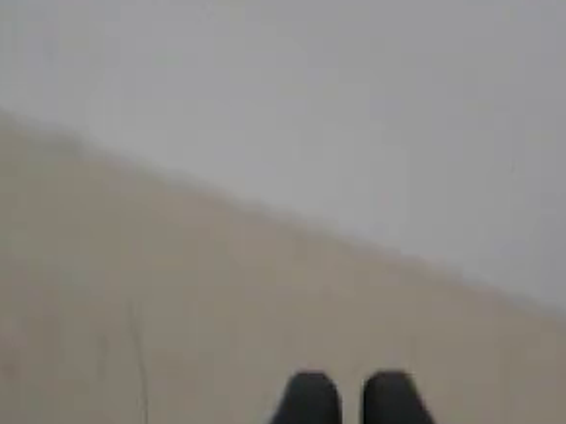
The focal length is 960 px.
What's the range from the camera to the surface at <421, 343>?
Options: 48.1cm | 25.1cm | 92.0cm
48.1cm

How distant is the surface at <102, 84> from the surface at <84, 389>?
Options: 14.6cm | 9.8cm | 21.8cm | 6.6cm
14.6cm

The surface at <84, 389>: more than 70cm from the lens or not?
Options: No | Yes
No

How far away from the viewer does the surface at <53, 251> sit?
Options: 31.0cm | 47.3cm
47.3cm

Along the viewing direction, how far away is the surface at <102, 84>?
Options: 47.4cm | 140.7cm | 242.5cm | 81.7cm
47.4cm

